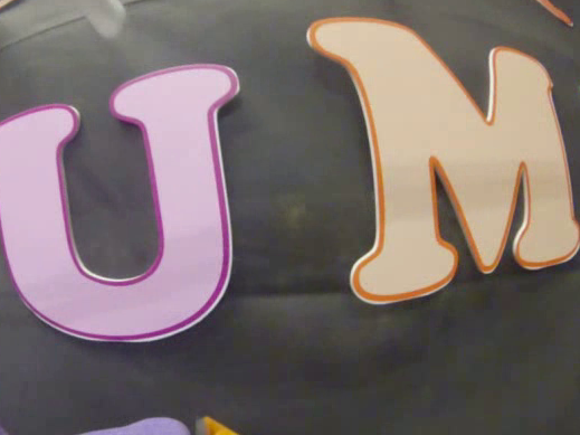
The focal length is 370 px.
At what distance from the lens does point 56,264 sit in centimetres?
28.3

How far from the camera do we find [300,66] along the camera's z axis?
12.63 inches

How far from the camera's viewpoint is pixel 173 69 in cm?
30.3

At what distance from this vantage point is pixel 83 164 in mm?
306

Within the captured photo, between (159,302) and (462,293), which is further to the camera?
(462,293)

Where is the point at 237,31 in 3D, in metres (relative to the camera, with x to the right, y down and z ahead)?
(-0.036, -0.218, 0.321)

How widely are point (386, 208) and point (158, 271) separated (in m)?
0.210

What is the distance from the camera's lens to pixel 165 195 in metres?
0.302

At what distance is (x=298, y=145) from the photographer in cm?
31.4

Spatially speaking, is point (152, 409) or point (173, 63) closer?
point (152, 409)

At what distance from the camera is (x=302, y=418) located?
296 mm

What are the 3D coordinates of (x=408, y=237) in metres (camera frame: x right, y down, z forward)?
(0.107, 0.016, 0.310)

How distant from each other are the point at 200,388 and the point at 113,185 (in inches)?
9.33

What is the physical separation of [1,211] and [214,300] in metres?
0.244

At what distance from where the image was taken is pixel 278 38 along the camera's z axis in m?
0.323

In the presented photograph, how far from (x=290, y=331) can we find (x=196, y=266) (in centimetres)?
10.7

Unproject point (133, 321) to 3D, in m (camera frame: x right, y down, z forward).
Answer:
(-0.139, 0.106, 0.286)

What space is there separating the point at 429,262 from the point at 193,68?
29.3cm

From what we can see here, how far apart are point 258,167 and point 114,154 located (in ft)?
0.457

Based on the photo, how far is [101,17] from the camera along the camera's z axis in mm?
313
